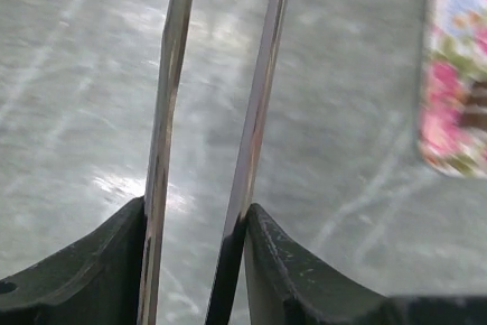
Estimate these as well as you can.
Left or right: where is the floral tray at (483, 34) relative to the jaws? -> right
